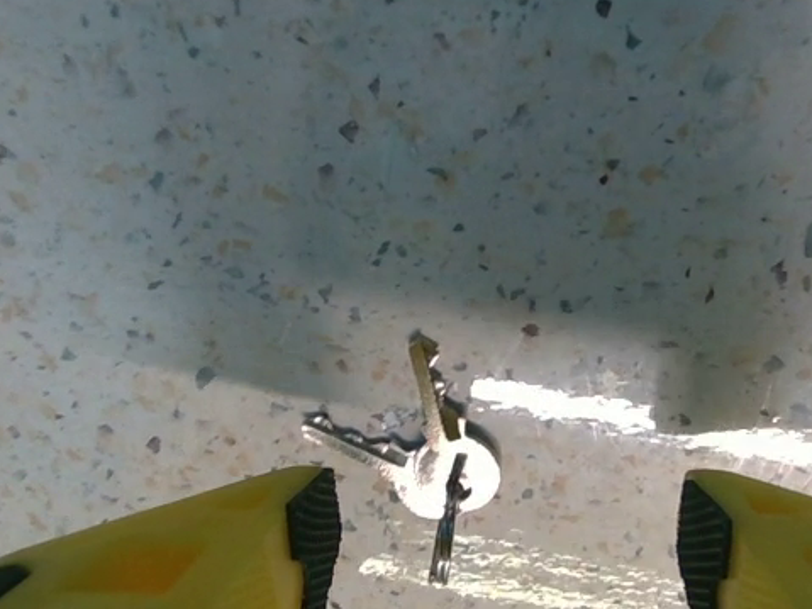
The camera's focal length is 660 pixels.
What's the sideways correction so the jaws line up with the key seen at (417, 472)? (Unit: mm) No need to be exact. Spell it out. fourteen millimetres to the left
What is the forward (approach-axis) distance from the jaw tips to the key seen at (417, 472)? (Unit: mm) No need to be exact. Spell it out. fourteen millimetres
